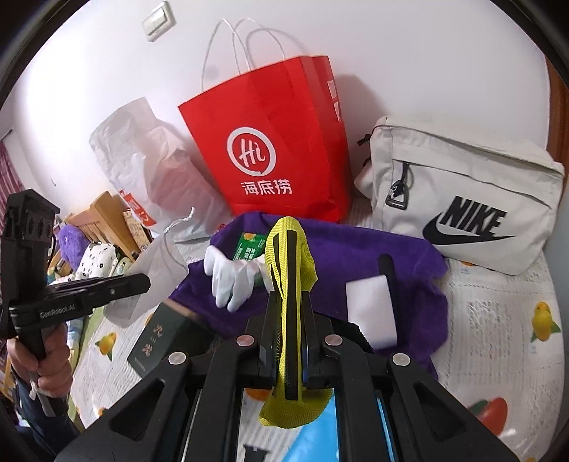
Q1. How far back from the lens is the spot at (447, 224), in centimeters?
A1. About 22.4 cm from the camera.

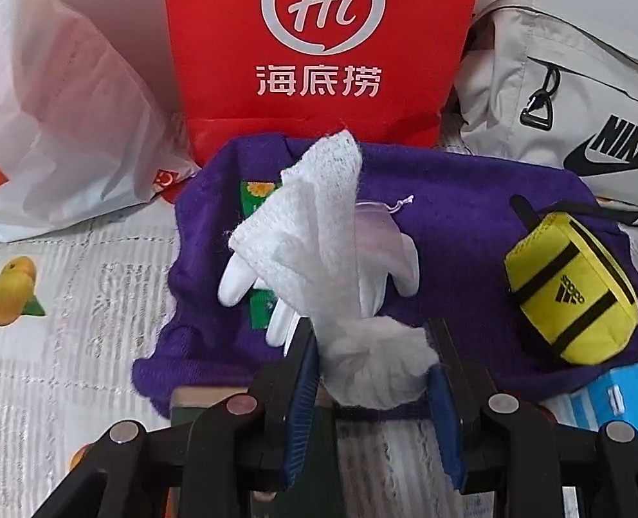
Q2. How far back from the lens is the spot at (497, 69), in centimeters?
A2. About 30.8 cm from the camera.

